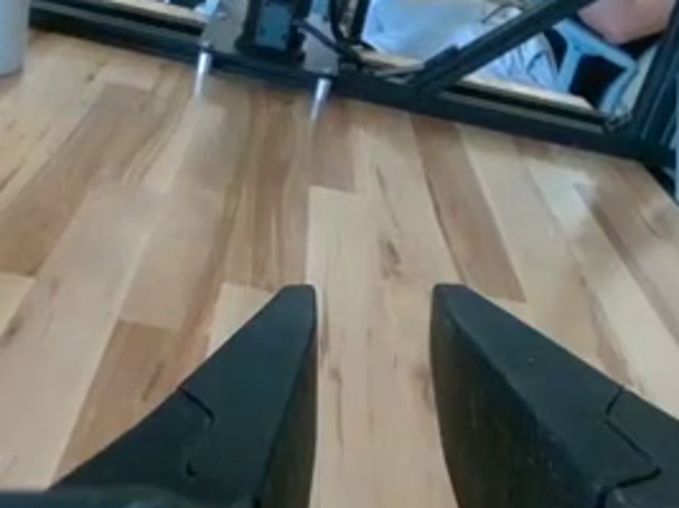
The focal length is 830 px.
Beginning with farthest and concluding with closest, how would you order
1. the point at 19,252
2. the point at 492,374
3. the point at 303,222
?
the point at 303,222
the point at 19,252
the point at 492,374

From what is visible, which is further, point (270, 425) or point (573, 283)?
point (573, 283)

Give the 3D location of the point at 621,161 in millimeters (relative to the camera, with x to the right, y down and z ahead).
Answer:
(267, -89, 786)

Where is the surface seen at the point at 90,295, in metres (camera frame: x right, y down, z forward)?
(-0.119, 0.020, 0.392)

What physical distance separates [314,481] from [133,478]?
0.276m

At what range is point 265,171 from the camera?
563mm

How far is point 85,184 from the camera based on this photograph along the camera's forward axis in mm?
486

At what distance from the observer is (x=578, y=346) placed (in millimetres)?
464

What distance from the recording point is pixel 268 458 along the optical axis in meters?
0.064

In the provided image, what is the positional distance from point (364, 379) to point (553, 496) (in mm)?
323

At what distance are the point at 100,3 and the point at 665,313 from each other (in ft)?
1.851

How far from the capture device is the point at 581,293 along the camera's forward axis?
1.710 feet

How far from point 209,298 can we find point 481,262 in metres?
0.189

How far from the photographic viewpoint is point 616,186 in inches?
28.12

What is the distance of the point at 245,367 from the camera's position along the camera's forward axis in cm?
8.0

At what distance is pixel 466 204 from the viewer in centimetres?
59.9

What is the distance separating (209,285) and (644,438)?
367 mm

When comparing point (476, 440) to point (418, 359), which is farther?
point (418, 359)

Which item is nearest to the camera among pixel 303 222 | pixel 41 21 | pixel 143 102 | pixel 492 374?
pixel 492 374

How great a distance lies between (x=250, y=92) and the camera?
0.699m

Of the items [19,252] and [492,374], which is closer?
[492,374]

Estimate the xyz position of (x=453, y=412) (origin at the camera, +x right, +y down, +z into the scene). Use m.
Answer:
(0.013, 0.018, 0.096)

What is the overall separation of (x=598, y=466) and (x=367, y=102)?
2.293 feet
